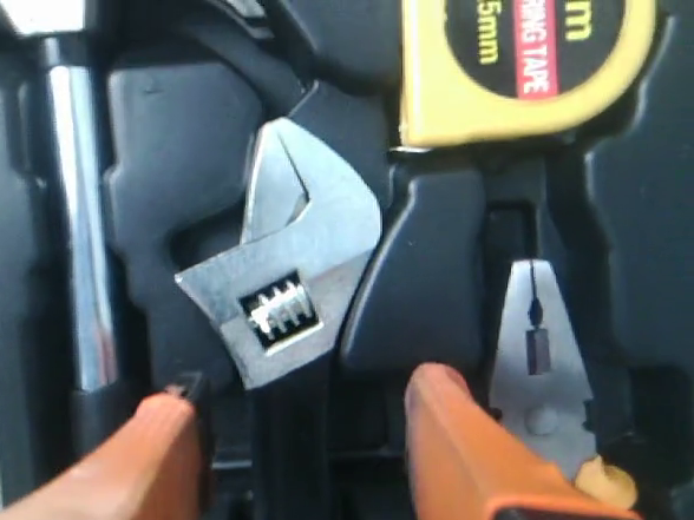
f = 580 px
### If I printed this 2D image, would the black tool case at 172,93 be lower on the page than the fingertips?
no

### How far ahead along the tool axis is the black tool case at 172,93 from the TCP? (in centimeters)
~1.5 centimeters

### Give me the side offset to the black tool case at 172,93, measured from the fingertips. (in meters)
0.027 meters left

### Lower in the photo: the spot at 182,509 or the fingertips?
the spot at 182,509

